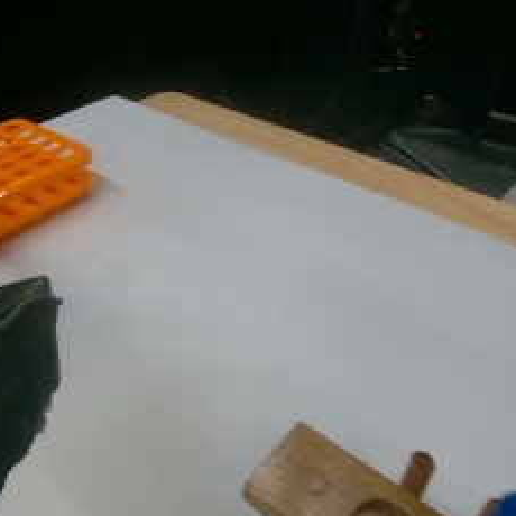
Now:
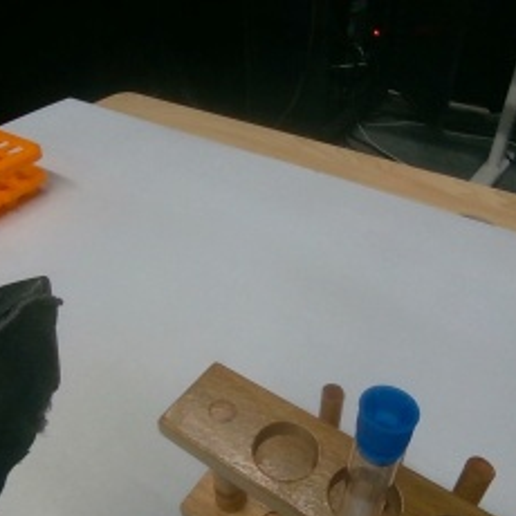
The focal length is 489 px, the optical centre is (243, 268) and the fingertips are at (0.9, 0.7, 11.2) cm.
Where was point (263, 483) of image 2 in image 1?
out of view
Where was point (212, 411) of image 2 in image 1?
[301, 481]
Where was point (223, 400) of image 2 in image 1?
[313, 469]
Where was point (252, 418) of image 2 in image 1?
[345, 492]
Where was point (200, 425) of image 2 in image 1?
[290, 496]
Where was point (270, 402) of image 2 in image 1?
[364, 475]
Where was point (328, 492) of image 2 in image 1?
out of view
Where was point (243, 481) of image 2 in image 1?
out of view
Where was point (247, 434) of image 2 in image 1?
[342, 511]
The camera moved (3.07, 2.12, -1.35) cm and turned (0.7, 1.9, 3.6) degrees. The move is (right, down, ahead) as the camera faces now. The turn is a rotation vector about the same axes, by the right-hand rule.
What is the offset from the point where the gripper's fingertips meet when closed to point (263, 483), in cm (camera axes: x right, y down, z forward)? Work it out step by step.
Match in image 1: out of view, so can't triangulate
Depth by eye ≈ 16.0 cm
Right of the camera = (x − centre x) × depth / focal length = (263 − 243) × 16.0 / 489 = 0.7 cm
Down from the camera = (y − centre y) × depth / focal length = (483 − 268) × 16.0 / 489 = 7.0 cm
Offset = (right, down, depth) − fingertips = (0.7, 7.0, 16.0) − (0.9, 0.7, 11.2) = (-0.2, 6.3, 4.8) cm
Would the fingertips close on that exact spot? no
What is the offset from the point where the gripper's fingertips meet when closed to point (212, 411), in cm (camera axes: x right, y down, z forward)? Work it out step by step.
Match in image 1: (301, 481)
Lens distortion: small
Corrected for the turn = (301, 481) rotated by (-0.7, -1.9, -3.6) degrees = (298, 484)
Disparity in x = 298 − 212 = 86 px
Pixels from centre = 298 − 243 = 55 px
Depth = (focal length × move right − pixels from centre × move ahead) / disparity = (489 × 3.07 − 55 × (-1.35)) / 86 = (1501.23 − (-74.25)) / 86 = 1575.48 / 86 = 18.3 cm
Right of the camera = (x − centre x) × depth / focal length = (212 − 243) × 18.3 / 489 = -1.2 cm
Down from the camera = (y − centre y) × depth / focal length = (411 − 268) × 18.3 / 489 = 5.4 cm
Offset = (right, down, depth) − fingertips = (-1.2, 5.4, 18.3) − (0.9, 0.7, 11.2) = (-2.1, 4.7, 7.1) cm
Would the fingertips close on that exact spot? no
